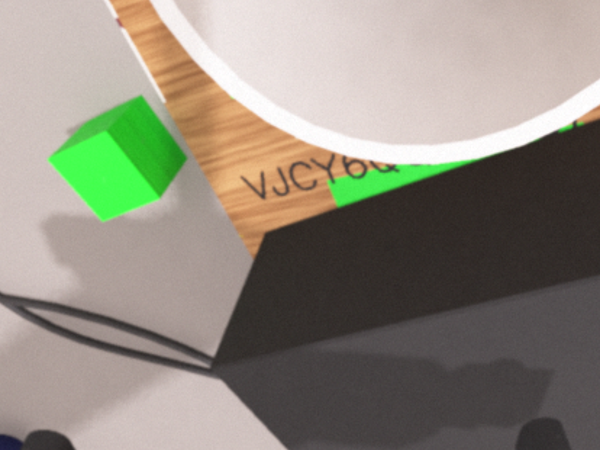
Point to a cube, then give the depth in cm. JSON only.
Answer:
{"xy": [121, 158], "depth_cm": 16.6}

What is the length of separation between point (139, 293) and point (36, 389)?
0.110 m

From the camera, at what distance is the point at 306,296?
156 millimetres

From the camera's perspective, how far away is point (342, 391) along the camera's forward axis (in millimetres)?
147

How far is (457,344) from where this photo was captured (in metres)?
0.127

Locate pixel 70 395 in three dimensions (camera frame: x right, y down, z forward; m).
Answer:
(-0.118, 0.089, 0.296)

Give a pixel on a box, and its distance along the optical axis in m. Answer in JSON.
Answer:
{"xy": [580, 322], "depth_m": 0.116}

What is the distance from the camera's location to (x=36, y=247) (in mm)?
231

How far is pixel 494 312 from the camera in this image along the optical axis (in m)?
0.119

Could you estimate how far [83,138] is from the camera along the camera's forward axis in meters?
0.169

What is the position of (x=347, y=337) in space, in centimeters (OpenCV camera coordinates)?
(1.2, 2.7, 13.4)

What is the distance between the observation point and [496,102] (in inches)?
3.39

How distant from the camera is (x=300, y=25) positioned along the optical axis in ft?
0.330
